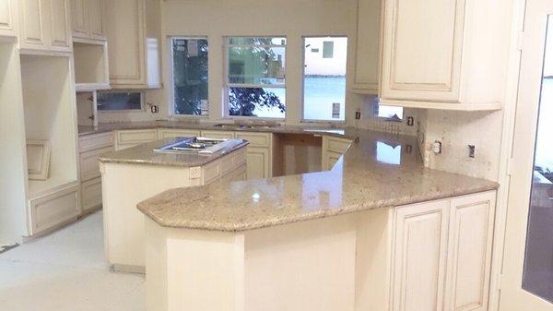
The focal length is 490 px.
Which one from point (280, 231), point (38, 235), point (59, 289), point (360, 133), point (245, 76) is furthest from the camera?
point (245, 76)

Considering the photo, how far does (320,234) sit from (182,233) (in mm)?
837

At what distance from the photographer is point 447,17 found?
2664mm

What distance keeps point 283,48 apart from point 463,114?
11.8ft

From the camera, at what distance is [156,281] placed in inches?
89.6

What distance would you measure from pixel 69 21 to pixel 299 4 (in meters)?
2.71

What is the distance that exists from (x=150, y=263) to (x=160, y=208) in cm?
29

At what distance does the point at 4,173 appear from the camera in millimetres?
4242

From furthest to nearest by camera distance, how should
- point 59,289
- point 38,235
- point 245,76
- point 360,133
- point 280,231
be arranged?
point 245,76, point 360,133, point 38,235, point 59,289, point 280,231

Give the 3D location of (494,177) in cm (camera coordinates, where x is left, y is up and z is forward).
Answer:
(-128, -13, 286)

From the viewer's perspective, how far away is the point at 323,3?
5.95m

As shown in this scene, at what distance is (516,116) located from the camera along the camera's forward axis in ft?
9.02

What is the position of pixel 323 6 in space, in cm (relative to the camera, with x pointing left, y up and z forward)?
(-58, 181, 596)

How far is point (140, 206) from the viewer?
7.52 feet

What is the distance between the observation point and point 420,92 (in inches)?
112

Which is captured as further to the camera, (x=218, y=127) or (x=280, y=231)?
(x=218, y=127)

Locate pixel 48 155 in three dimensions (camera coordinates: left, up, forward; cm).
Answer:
(225, 0, 481)

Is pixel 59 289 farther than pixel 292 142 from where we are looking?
No

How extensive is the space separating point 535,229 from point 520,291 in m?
0.38

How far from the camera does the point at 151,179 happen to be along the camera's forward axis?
3496 mm

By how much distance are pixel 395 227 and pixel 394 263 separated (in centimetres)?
20

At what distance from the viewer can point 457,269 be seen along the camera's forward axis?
2.79m

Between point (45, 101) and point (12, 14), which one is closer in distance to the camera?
point (12, 14)
